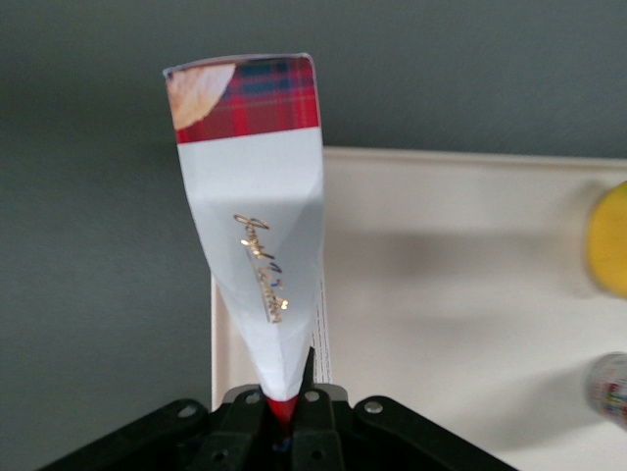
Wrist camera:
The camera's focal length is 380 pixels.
i need the depth for the box seen at (258,231)
=> about 9.8 centimeters
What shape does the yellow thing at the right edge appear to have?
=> The part in view looks rounded.
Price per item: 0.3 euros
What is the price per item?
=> 0.3 euros
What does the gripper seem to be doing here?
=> Holding a package by one end
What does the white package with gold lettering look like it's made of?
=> It looks like it's made of thin cardboard.
Where along the depth axis is the cream-beige tray seen at (441,255), counting from the camera?
=> about 27.3 centimeters
